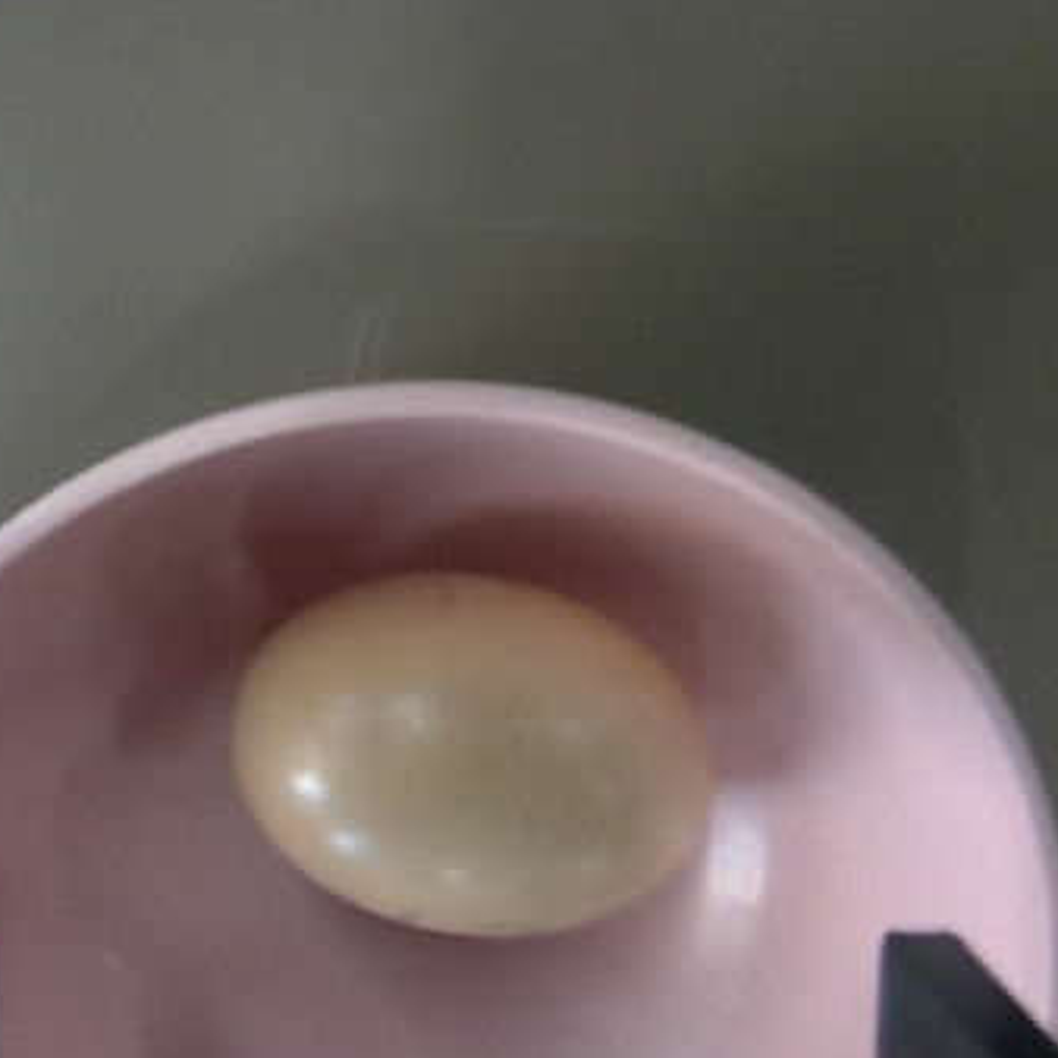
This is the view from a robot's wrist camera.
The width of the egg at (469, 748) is 6 cm.
